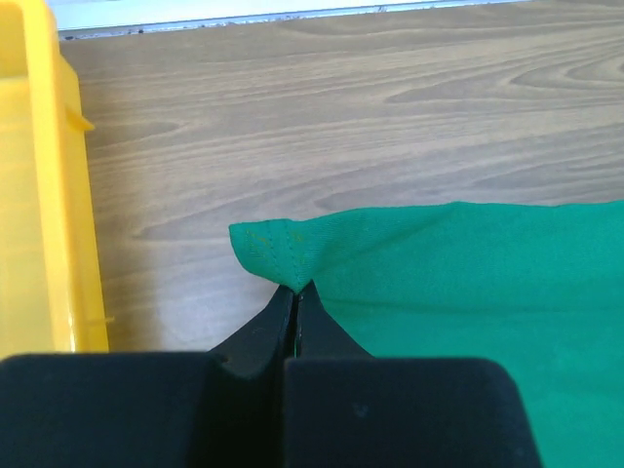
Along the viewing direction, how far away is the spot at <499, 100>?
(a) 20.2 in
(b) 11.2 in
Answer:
b
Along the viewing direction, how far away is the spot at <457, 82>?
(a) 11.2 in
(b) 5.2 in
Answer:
a
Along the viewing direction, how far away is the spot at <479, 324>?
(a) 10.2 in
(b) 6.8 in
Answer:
a
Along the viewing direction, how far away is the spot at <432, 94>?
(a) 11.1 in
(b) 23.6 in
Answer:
a
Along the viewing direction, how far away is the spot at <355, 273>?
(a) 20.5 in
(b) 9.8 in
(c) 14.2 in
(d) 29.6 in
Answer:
b
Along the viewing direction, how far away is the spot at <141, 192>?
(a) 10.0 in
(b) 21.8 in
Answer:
a
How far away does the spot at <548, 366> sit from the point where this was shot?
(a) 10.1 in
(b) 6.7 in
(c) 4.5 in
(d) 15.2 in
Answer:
a
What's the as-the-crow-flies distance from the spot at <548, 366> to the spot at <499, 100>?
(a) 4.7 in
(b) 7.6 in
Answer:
b
